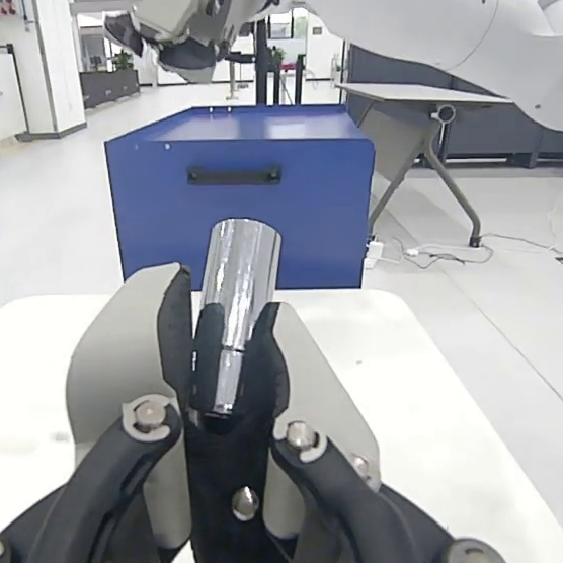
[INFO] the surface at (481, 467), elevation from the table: 0 cm.
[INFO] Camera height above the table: 30 cm.
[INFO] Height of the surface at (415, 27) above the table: 34 cm.
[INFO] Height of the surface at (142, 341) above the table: 25 cm.
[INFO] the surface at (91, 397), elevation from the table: 25 cm.
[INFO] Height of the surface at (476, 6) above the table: 35 cm.
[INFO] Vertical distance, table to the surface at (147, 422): 25 cm.
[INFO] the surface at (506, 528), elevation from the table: 0 cm.
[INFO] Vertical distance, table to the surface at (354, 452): 24 cm.
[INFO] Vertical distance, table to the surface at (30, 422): 3 cm.
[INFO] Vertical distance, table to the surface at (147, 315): 26 cm.
